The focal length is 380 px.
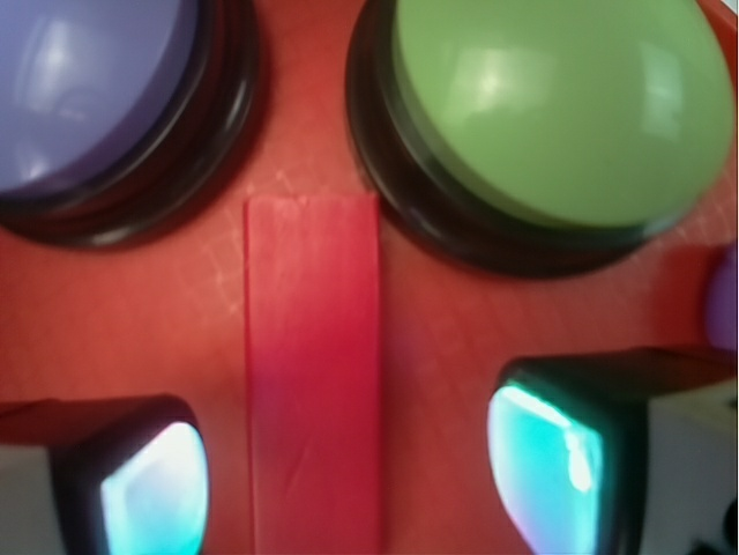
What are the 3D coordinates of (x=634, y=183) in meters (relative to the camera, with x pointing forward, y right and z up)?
(0.062, 0.048, 0.017)

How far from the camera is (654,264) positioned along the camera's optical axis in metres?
0.095

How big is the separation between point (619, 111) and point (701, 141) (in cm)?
1.8

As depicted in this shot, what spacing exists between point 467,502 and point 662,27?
112mm

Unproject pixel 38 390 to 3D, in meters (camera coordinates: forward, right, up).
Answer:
(0.095, -0.084, -0.029)

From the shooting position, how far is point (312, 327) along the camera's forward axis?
81 mm

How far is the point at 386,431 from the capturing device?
0.312 ft

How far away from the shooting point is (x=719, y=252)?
0.095 metres

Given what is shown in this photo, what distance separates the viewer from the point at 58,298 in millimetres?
95

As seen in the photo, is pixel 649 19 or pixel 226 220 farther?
pixel 226 220

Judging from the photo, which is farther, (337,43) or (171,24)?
(337,43)

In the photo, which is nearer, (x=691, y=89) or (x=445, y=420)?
(x=691, y=89)

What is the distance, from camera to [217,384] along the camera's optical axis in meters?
0.095

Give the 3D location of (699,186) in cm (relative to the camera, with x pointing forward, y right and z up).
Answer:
(6.2, 6.2, 1.7)

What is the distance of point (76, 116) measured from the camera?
6.6cm

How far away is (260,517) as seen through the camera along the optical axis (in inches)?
3.16

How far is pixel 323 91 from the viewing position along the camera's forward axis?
0.094 meters

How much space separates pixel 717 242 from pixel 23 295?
0.189 m

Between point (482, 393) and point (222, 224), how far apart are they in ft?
0.255
